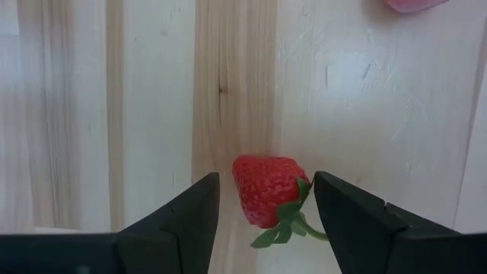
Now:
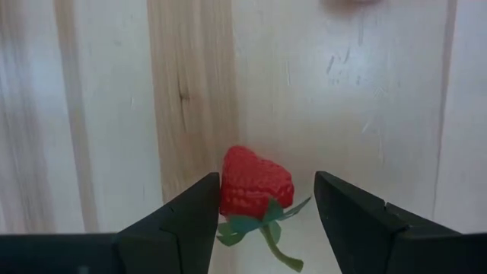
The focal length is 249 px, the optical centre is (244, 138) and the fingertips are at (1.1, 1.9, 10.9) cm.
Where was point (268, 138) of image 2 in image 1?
[300, 137]
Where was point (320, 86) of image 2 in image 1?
[355, 91]
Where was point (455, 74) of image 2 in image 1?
[486, 91]
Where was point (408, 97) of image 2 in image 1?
[438, 109]
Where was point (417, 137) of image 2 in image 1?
[444, 149]
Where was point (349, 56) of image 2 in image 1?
[386, 65]
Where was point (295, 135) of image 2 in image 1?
[326, 137]
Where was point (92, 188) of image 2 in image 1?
[121, 176]
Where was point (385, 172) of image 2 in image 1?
[410, 180]
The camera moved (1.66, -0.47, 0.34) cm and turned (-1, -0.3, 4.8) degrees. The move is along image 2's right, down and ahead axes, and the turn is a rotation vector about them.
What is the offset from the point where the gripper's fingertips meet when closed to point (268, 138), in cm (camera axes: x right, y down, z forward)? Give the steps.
In image 1: (300, 137)
Lens distortion: small
Without the rotation = (300, 137) rotated by (1, 0.3, -4.8) degrees = (301, 128)
Disparity in x = 301 - 268 = 33 px
Pixels from centre = 301 - 244 = 57 px
Depth = (focal length * move right - pixels from centre * move ahead) / disparity = (249 * 1.66 - 57 * 0.34) / 33 = (413.34 - 19.38) / 33 = 393.96 / 33 = 11.9 cm
Right of the camera = (x - centre x) * depth / focal length = (268 - 244) * 11.9 / 249 = 1.1 cm
Down from the camera = (y - centre y) * depth / focal length = (138 - 138) * 11.9 / 249 = 0.0 cm
Offset = (right, down, depth) - fingertips = (1.1, 0.0, 11.9) - (1.1, 1.9, 10.9) = (0.0, -1.9, 1.0) cm
Between the fingers? no
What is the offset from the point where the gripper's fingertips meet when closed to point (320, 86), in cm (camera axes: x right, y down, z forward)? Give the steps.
In image 1: (355, 91)
Lens distortion: small
Without the rotation = (355, 91) rotated by (1, 0.3, -4.8) degrees = (352, 77)
Disparity in x = 352 - 320 = 32 px
Pixels from centre = 352 - 244 = 108 px
Depth = (focal length * move right - pixels from centre * move ahead) / disparity = (249 * 1.66 - 108 * 0.34) / 32 = (413.34 - 36.72) / 32 = 376.62 / 32 = 11.8 cm
Right of the camera = (x - centre x) * depth / focal length = (320 - 244) * 11.8 / 249 = 3.6 cm
Down from the camera = (y - centre y) * depth / focal length = (86 - 138) * 11.8 / 249 = -2.5 cm
Offset = (right, down, depth) - fingertips = (3.6, -2.5, 11.8) - (1.1, 1.9, 10.9) = (2.5, -4.4, 0.9) cm
Between the fingers? no
